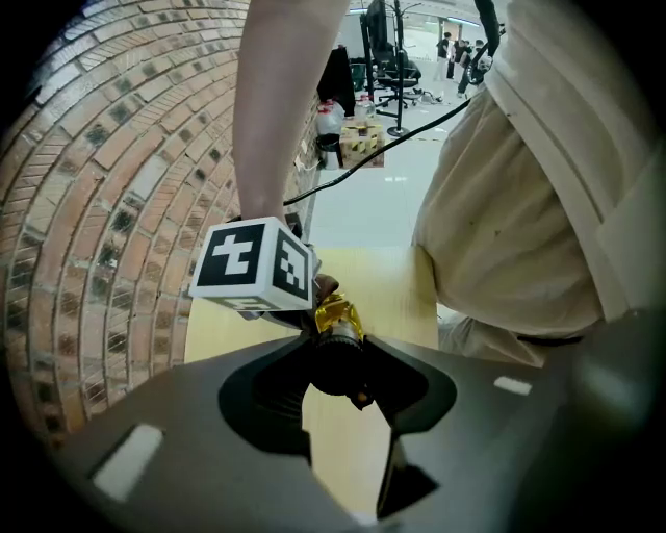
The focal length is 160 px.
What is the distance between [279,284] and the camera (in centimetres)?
10.8

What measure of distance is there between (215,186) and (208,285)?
0.534 m

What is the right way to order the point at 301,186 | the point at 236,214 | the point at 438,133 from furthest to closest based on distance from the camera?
the point at 438,133 → the point at 301,186 → the point at 236,214

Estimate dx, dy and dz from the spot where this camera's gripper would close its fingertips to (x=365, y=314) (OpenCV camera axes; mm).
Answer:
(47, 44, 157)

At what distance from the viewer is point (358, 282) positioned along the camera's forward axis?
0.290 m

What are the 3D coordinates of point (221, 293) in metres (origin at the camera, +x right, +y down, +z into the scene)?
(-0.077, 0.022, 0.091)

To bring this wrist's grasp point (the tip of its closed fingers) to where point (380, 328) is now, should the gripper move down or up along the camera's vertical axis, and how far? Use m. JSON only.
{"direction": "down", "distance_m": 0.065}

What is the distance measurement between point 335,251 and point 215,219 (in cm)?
44.0

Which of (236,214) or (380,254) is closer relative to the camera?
(380,254)

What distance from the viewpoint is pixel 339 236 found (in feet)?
3.909

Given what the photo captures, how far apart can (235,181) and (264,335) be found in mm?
569

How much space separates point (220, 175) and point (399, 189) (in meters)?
1.282

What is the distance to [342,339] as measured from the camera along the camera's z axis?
0.308 ft

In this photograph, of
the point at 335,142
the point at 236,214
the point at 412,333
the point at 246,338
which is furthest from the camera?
the point at 335,142

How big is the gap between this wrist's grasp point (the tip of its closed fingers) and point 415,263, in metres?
0.227

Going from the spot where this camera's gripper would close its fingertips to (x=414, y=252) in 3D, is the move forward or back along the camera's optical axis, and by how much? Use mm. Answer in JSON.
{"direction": "forward", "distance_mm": 175}

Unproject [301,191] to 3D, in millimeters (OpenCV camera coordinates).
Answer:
(-252, -519, 1103)

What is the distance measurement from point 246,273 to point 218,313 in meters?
0.353

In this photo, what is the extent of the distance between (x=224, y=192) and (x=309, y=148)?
1.063 meters

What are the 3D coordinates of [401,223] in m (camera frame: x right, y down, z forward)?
(0.505, -0.283, 1.130)

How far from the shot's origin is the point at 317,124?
51.93 inches

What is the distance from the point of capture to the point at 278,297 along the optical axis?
106 millimetres

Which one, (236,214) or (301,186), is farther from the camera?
(301,186)

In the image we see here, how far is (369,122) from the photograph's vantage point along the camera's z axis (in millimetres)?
1276

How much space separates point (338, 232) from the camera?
47.55 inches

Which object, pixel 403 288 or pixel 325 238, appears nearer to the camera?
pixel 403 288

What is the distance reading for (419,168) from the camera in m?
1.282
